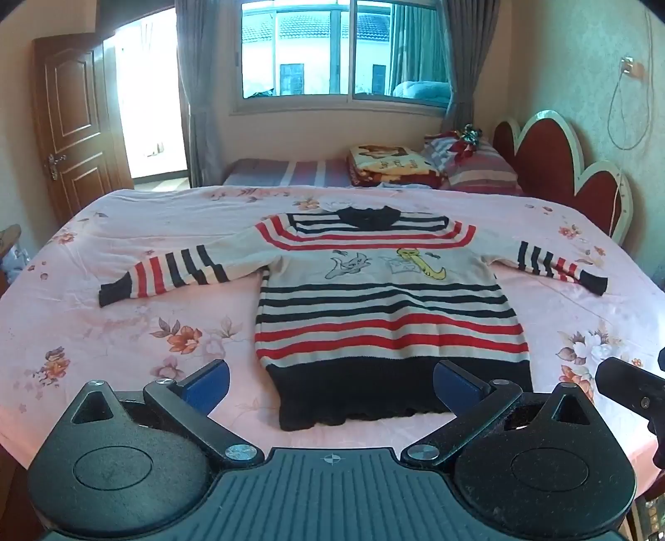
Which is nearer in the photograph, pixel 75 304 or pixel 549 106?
pixel 75 304

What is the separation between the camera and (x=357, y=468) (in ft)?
0.186

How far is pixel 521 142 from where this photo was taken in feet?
5.274

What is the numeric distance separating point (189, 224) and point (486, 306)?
69.5cm

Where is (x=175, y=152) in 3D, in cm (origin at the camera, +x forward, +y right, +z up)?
(315.5, -190.1, 163.1)

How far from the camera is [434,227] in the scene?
2.260ft

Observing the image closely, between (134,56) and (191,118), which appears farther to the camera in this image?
(134,56)

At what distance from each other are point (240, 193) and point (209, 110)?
1495 mm

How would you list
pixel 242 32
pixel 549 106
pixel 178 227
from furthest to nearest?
pixel 242 32 > pixel 549 106 > pixel 178 227

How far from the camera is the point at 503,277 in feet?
1.781

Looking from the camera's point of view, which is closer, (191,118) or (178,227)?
(178,227)

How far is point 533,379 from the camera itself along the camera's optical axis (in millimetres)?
353

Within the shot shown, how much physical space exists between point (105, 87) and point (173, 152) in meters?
1.537

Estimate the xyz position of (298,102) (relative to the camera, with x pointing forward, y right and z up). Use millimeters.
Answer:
(1920, -247, 1317)

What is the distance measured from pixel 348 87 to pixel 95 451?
7.799 ft

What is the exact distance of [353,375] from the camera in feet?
1.230

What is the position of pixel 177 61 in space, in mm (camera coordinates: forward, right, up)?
(1518, -1073, 1562)

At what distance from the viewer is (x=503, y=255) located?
0.596 m

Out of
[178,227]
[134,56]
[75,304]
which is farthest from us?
[134,56]

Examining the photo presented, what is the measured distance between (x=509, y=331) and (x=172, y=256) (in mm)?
653

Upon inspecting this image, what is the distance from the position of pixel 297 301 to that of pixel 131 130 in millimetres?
3932

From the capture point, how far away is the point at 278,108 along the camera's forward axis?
6.341ft

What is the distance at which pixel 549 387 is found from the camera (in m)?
0.340
